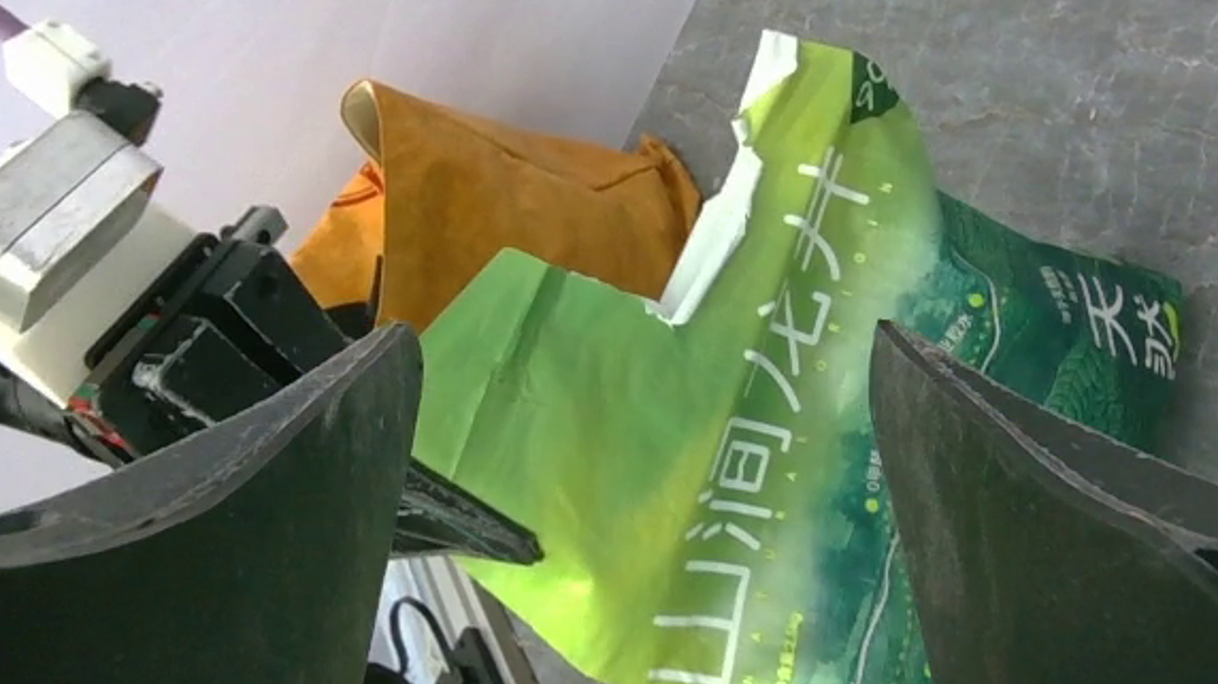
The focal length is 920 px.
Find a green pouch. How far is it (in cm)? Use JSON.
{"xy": [654, 425], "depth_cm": 28.5}
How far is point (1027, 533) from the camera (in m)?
0.087
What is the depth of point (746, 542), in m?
0.292
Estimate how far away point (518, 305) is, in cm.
27.8
